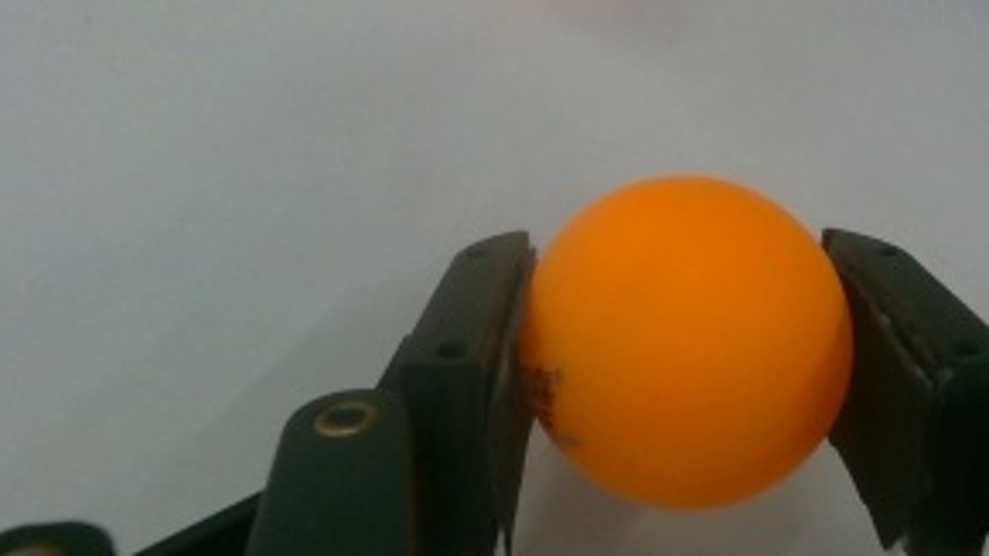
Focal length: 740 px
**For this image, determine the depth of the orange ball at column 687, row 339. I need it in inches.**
2.6

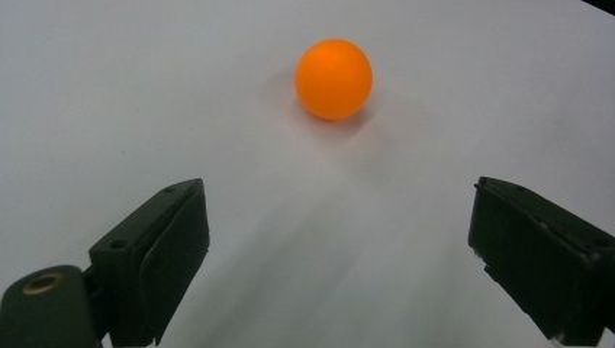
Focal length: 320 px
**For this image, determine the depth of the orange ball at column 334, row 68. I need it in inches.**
5.8

